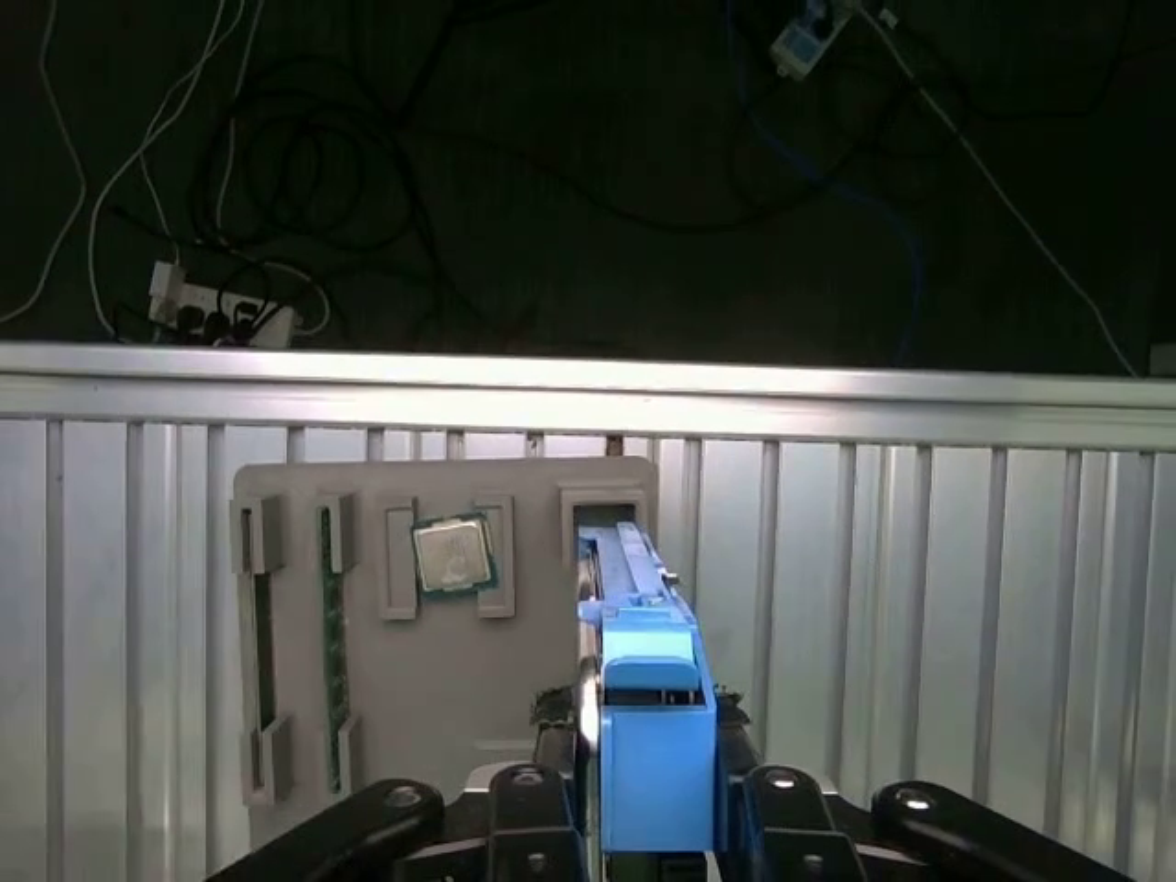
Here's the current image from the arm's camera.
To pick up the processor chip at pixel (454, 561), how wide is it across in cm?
3
